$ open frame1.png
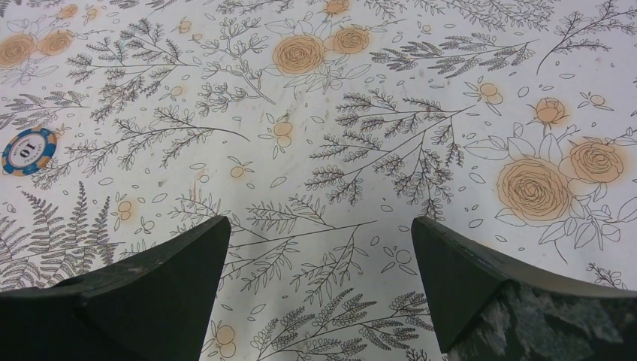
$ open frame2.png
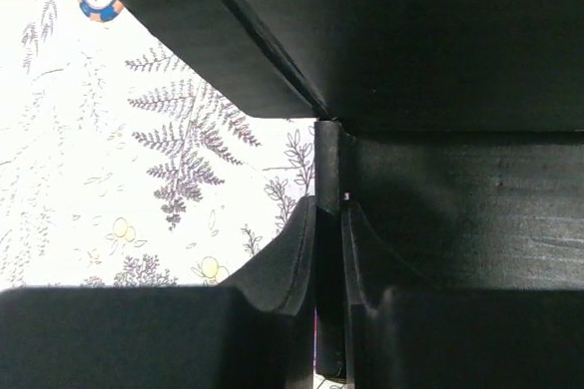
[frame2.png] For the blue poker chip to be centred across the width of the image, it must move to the right.
